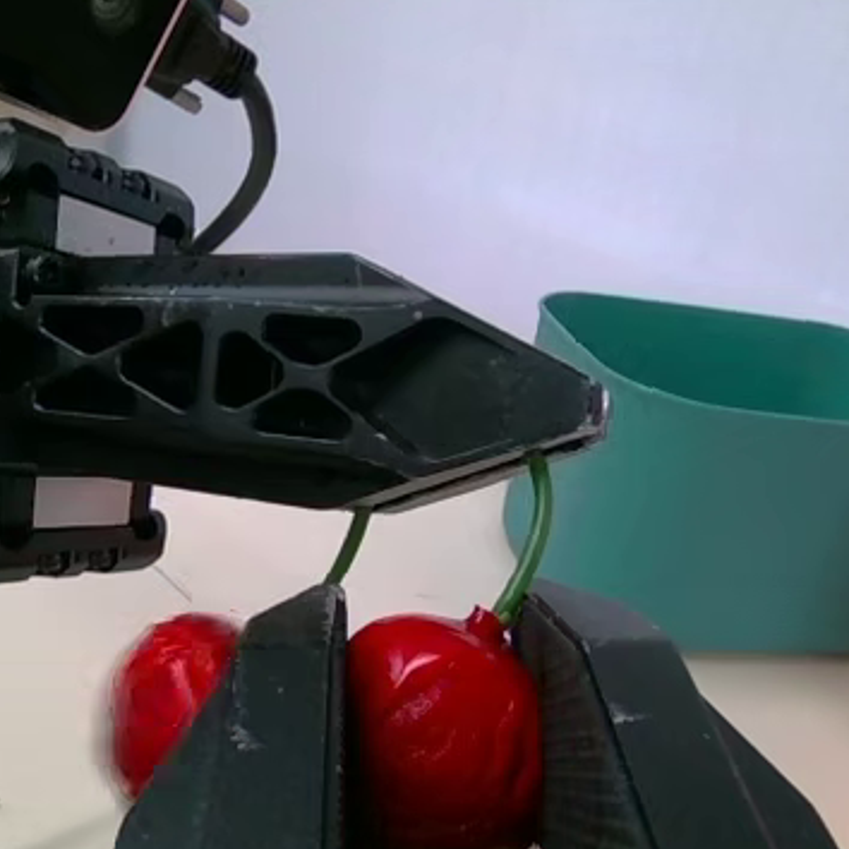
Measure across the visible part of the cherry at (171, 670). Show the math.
Physical span ≈ 1.9 cm
Edges: (113, 758), (209, 614)
Span in the image = √((209 − 113)² + (758 − 614)²) = 173 px
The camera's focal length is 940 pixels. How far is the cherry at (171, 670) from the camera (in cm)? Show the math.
Distance = focal length × physical span / span in the image = 940 × 1.9 / 173 = 10.3 cm
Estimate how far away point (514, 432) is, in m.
0.09
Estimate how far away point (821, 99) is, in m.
0.66
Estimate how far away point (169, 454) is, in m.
0.11
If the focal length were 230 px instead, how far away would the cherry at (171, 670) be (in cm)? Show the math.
Distance = focal length × physical span / span in the image = 230 × 1.9 / 173 = 2.5 cm
